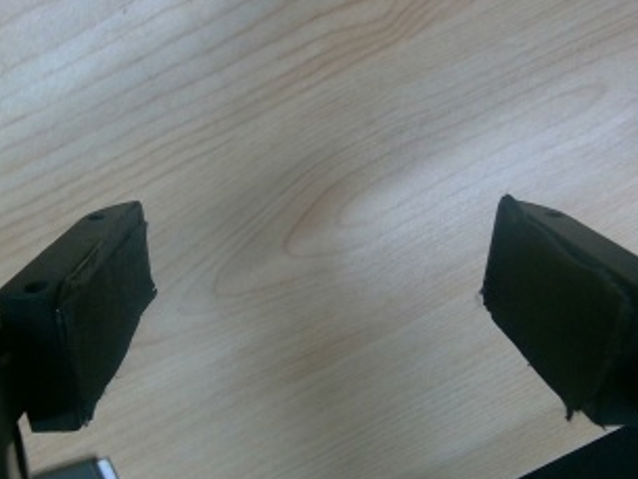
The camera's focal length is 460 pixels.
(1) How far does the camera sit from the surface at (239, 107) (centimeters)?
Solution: About 15.5 centimeters
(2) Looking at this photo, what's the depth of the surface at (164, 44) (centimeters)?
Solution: About 14.9 centimeters
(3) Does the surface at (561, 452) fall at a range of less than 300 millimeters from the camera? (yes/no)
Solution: Yes
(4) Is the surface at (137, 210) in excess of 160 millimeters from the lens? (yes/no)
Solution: No
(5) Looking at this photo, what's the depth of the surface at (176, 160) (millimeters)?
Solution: About 156 millimeters
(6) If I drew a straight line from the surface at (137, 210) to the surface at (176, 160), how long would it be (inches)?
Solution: About 2.4 inches
